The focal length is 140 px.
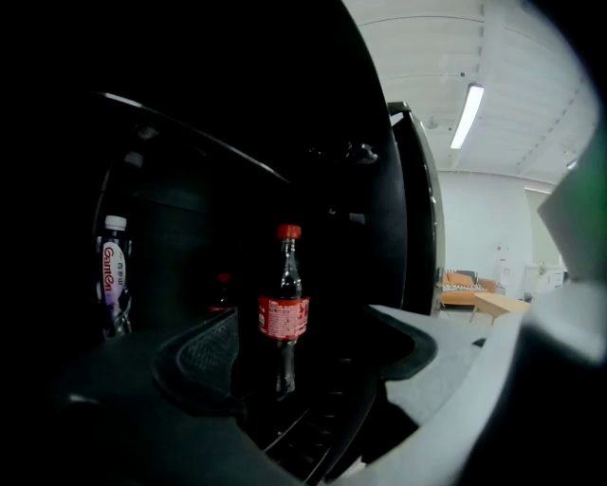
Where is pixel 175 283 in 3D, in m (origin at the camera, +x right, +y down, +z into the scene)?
(-0.243, 0.082, 0.218)

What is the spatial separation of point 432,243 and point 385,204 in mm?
90

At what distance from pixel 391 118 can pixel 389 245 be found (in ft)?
0.70

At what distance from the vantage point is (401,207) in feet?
0.54

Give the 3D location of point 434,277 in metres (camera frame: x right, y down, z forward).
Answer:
(0.186, 0.052, 0.156)

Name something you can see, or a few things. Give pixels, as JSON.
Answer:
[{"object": "white-capped bottle", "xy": [112, 274]}, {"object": "soda bottle", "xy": [283, 308]}]

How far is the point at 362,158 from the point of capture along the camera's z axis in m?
0.17

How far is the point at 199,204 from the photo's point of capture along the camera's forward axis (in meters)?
0.26

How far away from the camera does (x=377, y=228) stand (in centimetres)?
17.7

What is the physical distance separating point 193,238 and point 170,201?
3.44 inches

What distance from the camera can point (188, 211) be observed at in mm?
244

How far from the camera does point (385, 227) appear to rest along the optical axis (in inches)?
6.78

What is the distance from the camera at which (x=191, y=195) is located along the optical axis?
0.25 m

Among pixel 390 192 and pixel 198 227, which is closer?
pixel 390 192

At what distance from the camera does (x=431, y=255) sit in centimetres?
16.2

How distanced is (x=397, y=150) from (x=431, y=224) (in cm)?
12.0
